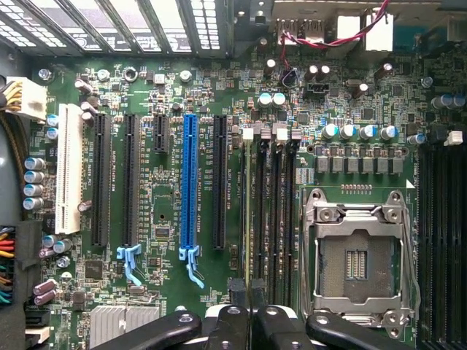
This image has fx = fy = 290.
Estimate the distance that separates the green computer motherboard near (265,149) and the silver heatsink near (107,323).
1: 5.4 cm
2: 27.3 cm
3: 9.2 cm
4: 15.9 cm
4
